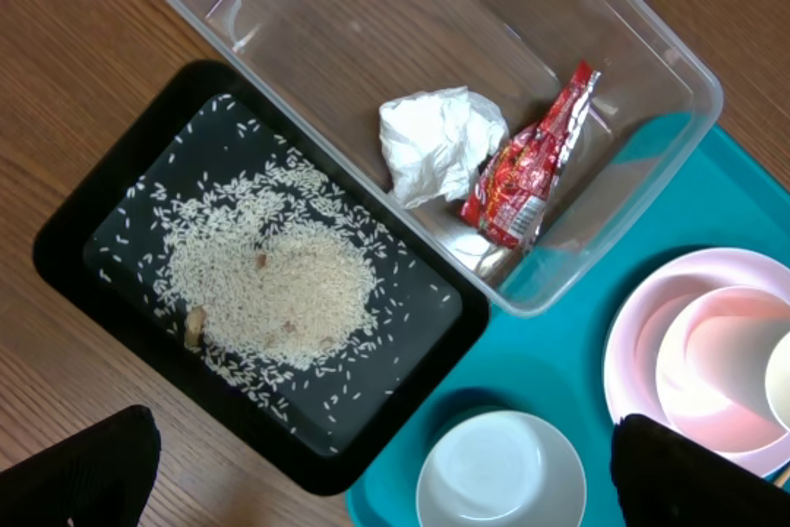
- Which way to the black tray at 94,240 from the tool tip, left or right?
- left
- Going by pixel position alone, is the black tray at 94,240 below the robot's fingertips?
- no
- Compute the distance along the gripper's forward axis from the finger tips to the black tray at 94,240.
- around 24.9 cm
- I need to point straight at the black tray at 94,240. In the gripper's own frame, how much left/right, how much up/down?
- 21.7 cm to the left, 6.5 cm down
